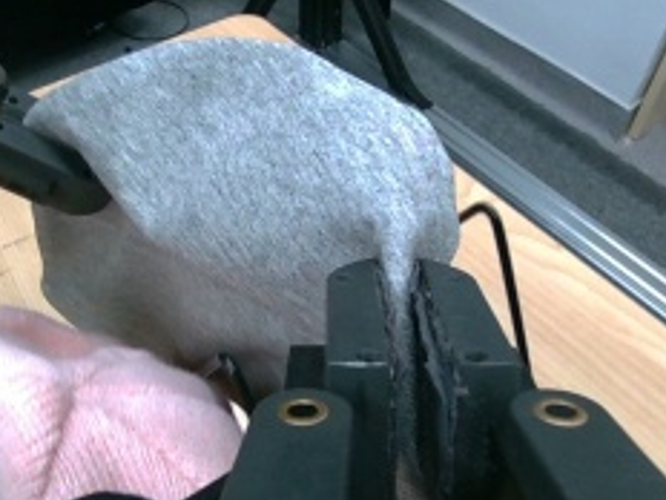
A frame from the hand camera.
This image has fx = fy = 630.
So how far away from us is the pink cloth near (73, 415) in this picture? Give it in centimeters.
Looks like 12.4 centimeters.
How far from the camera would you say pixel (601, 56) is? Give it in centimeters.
Pixel (601, 56) sits about 135.8 centimeters away.
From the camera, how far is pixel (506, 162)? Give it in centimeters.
Looks like 134.6 centimeters.
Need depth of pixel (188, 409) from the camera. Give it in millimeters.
Approximately 135 millimeters.
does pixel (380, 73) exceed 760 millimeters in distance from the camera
yes
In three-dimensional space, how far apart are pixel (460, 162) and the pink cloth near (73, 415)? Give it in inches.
They're about 51.0 inches apart.
